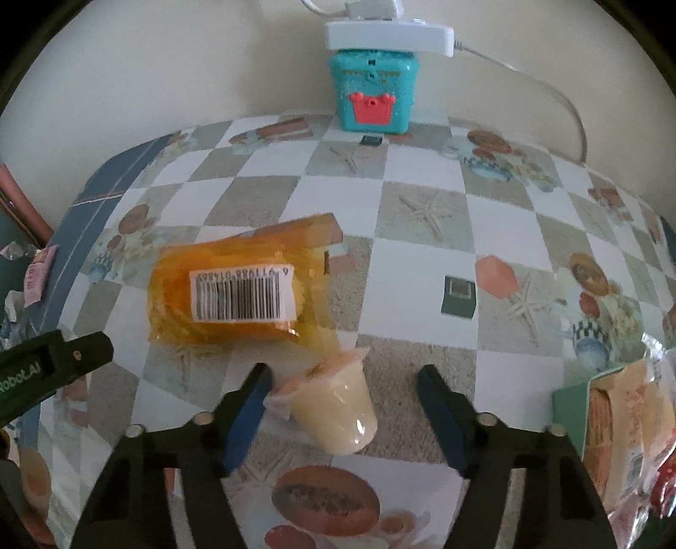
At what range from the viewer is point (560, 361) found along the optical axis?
4.52 inches

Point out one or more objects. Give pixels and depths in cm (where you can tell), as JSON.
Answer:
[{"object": "white power strip", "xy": [389, 36]}, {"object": "teal toy box", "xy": [372, 93], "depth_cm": 17.9}, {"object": "checkered tablecloth", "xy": [422, 262], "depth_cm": 15.1}, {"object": "orange packet", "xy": [240, 287], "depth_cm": 10.7}, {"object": "large snack bag", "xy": [625, 422]}]

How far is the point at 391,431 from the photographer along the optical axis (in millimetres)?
112

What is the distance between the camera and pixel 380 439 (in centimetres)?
11.0

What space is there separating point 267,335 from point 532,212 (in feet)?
0.723

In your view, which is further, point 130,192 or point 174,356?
point 130,192

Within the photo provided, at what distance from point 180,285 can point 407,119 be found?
9.54 inches

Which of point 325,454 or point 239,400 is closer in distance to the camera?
point 239,400

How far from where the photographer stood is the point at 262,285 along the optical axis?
10.7 cm

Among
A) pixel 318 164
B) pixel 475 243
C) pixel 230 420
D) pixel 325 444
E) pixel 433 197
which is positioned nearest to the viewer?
pixel 230 420

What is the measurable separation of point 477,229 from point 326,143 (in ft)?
0.524

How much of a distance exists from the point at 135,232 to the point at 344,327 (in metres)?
0.226

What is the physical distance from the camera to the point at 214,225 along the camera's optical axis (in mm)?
179

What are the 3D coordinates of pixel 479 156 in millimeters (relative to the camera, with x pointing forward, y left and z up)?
(203, -135, 139)

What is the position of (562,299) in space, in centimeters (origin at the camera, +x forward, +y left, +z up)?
(13.2, -15.1, -0.1)

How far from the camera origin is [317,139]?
0.223m

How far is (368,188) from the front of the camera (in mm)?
183

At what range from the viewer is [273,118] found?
257mm
